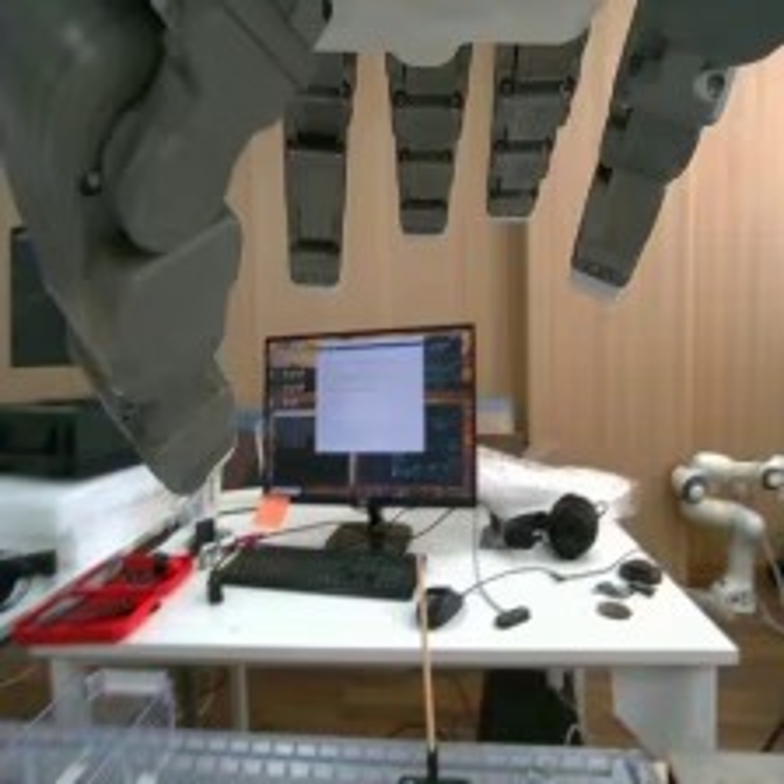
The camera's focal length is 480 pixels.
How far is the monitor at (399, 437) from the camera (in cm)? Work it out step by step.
Real size ≈ 51.9 cm
Edges: (267, 437), (474, 437)
Size in the image = 474 − 267 = 207 px
Distance from the camera = focal length × real size ÷ size in the image = 480 × 51.9 ÷ 207 = 120.3 cm
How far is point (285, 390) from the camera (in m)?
1.22
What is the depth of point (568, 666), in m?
0.75
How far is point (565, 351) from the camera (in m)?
2.56
